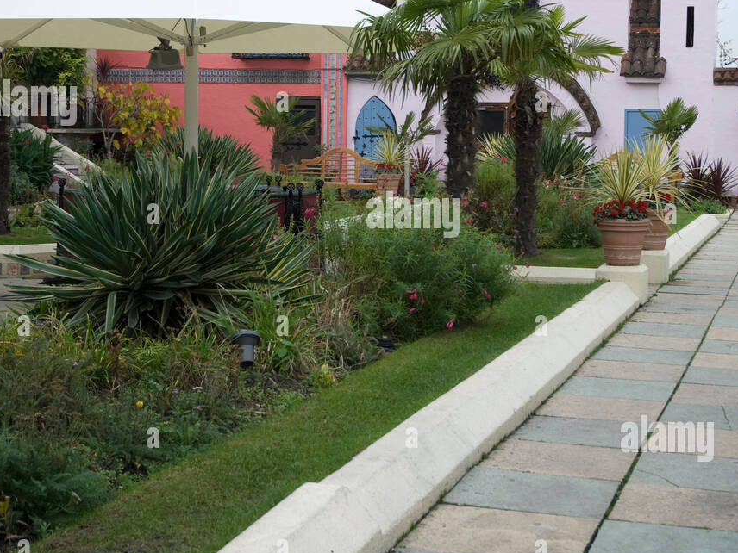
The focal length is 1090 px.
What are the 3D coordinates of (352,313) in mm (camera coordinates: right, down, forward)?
(-118, 260, 7756)

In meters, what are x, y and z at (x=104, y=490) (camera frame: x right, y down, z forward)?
(-1.09, 0.88, 4.57)

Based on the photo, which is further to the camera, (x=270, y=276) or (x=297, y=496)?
(x=270, y=276)

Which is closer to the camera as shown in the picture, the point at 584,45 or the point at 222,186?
the point at 222,186

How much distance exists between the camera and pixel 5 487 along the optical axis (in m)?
4.30

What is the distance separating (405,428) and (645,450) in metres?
1.38

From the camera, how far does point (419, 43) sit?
1140 cm

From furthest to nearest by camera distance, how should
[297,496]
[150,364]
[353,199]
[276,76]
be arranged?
[276,76] > [353,199] > [150,364] > [297,496]

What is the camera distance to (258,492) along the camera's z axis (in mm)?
4663

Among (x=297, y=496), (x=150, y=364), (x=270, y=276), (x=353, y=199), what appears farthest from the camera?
(x=353, y=199)

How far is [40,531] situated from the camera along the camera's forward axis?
421cm

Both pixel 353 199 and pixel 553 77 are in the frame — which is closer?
pixel 553 77

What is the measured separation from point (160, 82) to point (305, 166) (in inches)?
235

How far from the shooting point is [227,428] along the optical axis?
18.5 ft

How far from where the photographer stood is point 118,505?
14.6 feet

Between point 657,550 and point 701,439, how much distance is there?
1731 millimetres

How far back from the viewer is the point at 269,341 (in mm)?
6699

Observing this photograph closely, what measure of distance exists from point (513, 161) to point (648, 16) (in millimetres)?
11396

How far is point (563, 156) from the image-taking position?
15.8 m

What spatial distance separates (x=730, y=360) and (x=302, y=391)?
136 inches

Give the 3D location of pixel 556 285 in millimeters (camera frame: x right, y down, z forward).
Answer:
(1852, 89, 10703)

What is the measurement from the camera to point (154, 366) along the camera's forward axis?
610 cm

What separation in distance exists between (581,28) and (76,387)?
68.0 ft
